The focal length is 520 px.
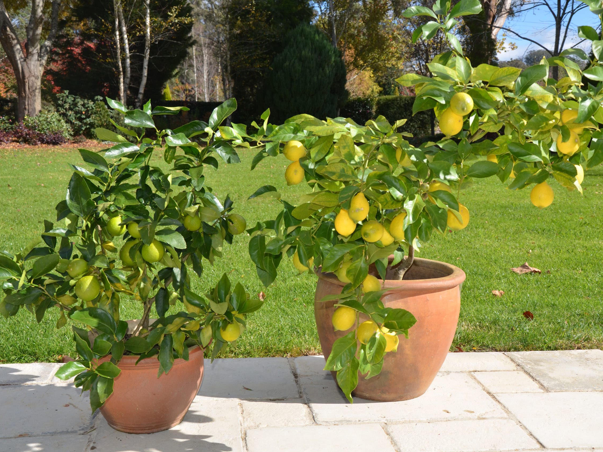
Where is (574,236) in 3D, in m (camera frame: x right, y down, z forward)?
(3.06, 0.12, 5.83)

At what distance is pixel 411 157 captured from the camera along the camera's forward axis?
167 cm

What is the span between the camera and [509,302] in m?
3.84

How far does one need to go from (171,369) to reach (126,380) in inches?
7.3

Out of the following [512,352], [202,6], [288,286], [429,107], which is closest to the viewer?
[429,107]

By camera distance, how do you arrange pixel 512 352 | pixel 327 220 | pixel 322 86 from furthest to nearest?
pixel 322 86, pixel 512 352, pixel 327 220

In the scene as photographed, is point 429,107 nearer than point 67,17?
Yes

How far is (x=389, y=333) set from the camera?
1.79m

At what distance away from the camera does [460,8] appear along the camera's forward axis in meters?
1.55

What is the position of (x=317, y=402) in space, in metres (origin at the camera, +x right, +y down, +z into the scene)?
(0.08, 0.85, 2.51)

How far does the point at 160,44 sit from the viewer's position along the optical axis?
849 inches

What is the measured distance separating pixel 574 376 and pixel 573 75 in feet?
6.06

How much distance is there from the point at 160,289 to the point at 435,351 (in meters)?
1.29

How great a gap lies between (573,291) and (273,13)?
19.4 meters

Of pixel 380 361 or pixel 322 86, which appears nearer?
pixel 380 361

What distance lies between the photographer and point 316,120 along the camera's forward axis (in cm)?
167

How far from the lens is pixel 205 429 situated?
229 cm

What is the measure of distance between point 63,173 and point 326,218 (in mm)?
10249

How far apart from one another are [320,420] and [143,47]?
72.3ft

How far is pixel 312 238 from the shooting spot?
185 centimetres

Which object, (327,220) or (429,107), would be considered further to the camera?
(327,220)

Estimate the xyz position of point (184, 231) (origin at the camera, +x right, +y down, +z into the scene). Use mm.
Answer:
(-473, 22, 2125)

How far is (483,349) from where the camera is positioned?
3176mm
